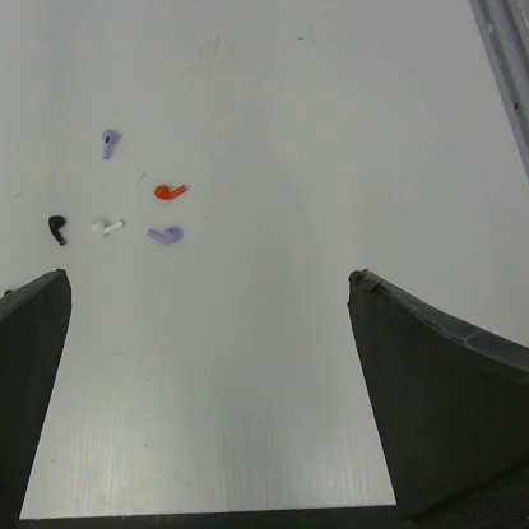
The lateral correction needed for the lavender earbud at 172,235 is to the left.
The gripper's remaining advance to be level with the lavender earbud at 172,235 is 213 millimetres.
